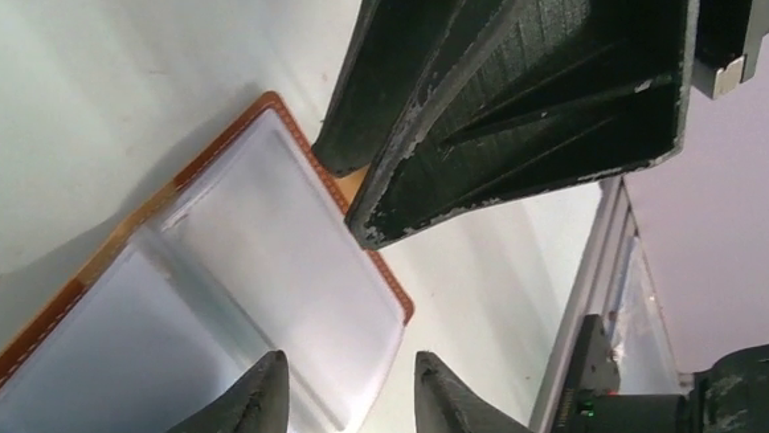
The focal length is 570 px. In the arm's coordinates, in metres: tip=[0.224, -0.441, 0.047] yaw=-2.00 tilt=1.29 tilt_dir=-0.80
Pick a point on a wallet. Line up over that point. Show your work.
Wallet: at (230, 274)
Spot straight below the gripper: (250, 373)
Gap right in the image ≈ -0.017 m
Gap up in the image ≈ 0.027 m
Image right, in the arm's axes = (cos(yaw), sin(yaw)) = (cos(-2.00), sin(-2.00)) = (-0.416, -0.909)
Image up, in the arm's axes = (-sin(yaw), cos(yaw)) = (0.909, -0.416)
Move = gap right · image right + gap up · image up = -0.017 · (-0.416, -0.909) + 0.027 · (0.909, -0.416) = (0.032, 0.004) m
New position = tip + move = (0.224, -0.441) + (0.032, 0.004) = (0.256, -0.437) m
Distance to move = √(0.032² + 0.004²) = 0.032 m
Lined up already (within 0.02 m)? 0.032 ≥ 0.02, so no
